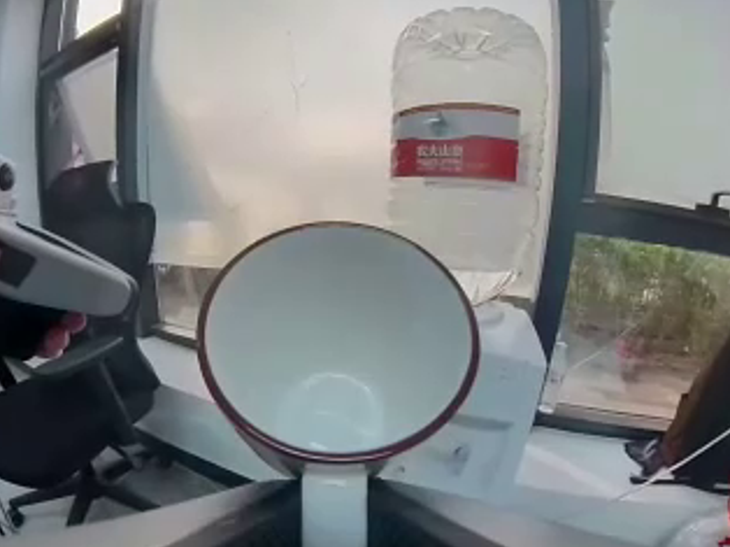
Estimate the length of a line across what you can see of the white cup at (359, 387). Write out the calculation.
Actual size ≈ 7.5 cm
Edge pixels: (249, 443), (475, 328)
Size in pixels = √((475 − 249)² + (443 − 328)²) = 254 px
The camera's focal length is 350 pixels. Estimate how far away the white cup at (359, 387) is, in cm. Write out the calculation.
Distance = focal length × actual size / size in pixels = 350 × 7.5 / 254 = 10.3 cm
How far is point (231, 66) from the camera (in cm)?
118.0
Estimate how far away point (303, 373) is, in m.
0.105
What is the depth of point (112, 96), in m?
1.469
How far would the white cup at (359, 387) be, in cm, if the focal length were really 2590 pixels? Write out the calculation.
Distance = focal length × actual size / size in pixels = 2590 × 7.5 / 254 = 76.5 cm
